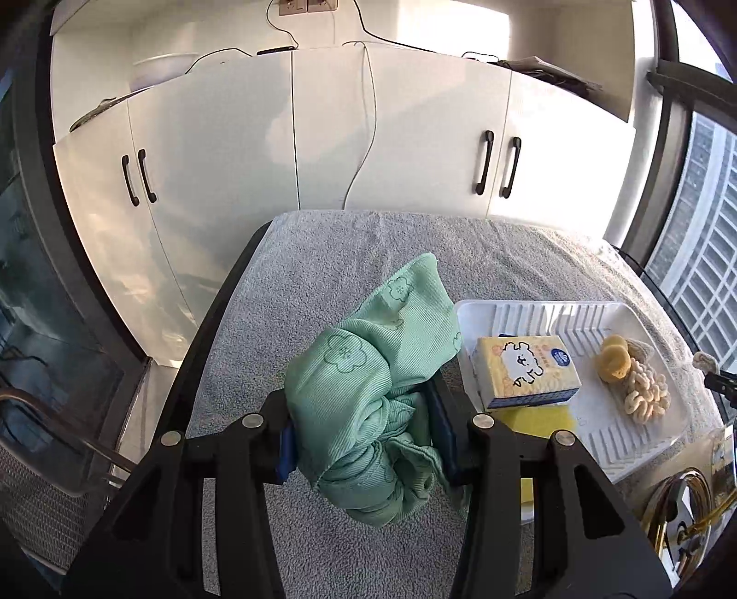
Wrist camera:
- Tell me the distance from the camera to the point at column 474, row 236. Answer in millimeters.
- It's roughly 406 millimetres from the lens.
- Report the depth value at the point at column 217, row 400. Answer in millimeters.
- Estimated at 196 millimetres.
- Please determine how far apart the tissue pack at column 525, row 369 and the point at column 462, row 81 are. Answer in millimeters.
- 460 millimetres
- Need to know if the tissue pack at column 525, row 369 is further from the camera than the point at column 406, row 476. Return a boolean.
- true
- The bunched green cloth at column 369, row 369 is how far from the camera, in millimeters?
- Roughly 89 millimetres.
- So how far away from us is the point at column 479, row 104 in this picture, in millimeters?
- It's roughly 387 millimetres from the lens.
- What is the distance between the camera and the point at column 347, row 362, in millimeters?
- I'd estimate 89 millimetres.
